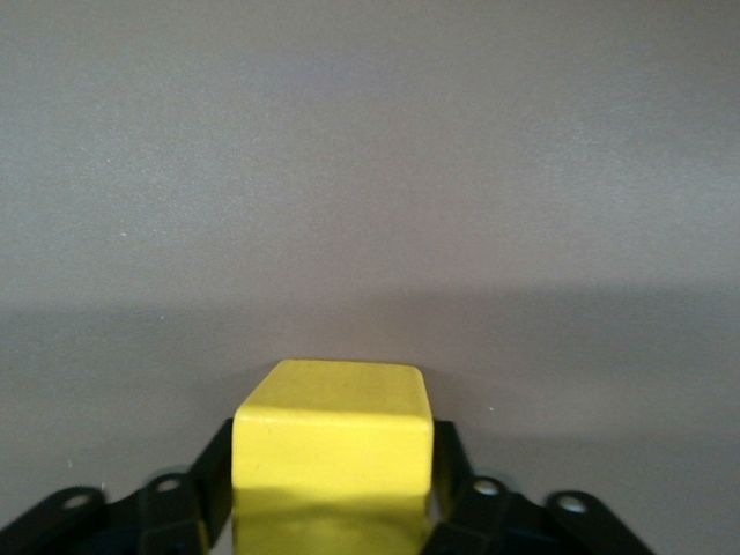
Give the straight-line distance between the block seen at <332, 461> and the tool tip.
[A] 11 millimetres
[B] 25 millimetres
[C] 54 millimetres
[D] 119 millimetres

[C] 54 millimetres

